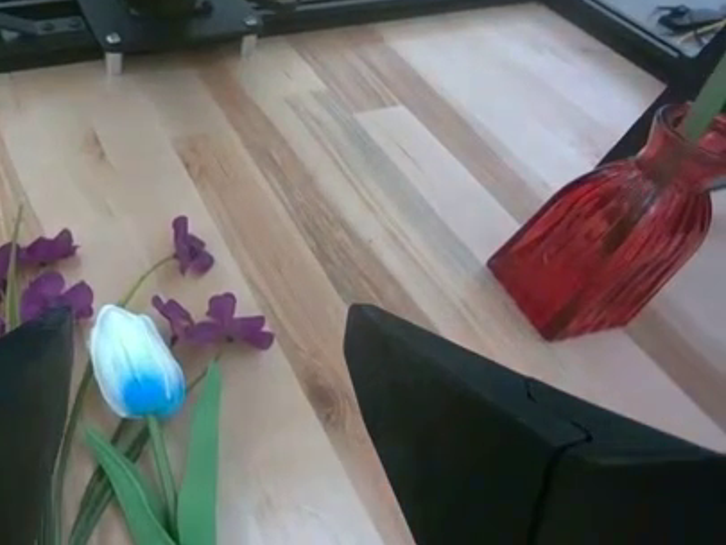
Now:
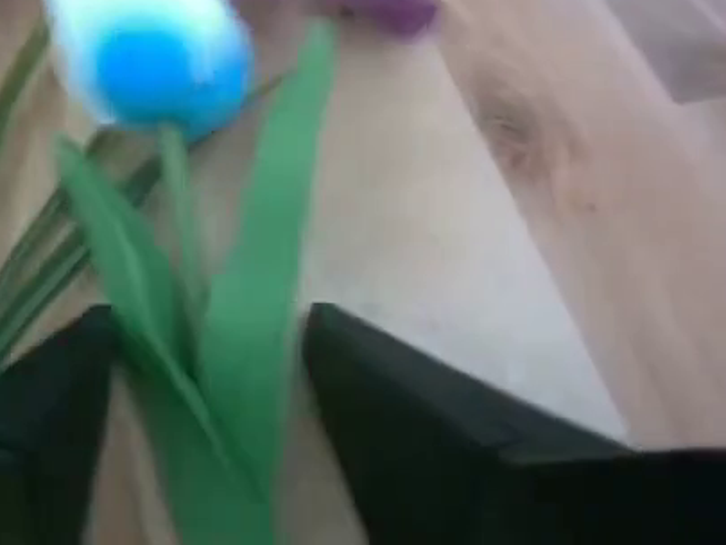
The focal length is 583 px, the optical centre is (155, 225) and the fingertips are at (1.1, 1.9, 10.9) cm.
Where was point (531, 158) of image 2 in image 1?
[335, 415]
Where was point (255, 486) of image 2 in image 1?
out of view
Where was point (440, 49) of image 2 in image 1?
[285, 355]
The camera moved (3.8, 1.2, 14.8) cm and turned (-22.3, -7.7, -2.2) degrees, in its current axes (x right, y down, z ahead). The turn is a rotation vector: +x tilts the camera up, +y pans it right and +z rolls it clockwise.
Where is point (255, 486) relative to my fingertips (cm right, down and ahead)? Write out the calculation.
In image 1: out of view, so can't triangulate
Depth by eye ≈ 9.2 cm
Right of the camera = (x − centre x) × depth ÷ focal length = (255 − 155) × 9.2 ÷ 583 = 1.6 cm
Down from the camera = (y − centre y) × depth ÷ focal length = (486 − 225) × 9.2 ÷ 583 = 4.1 cm
From the fingertips = (right, down, depth) − fingertips = (1.6, 4.1, 9.2) − (1.1, 1.9, 10.9) = (0.5, 2.2, -1.7) cm
Between the fingers? maybe
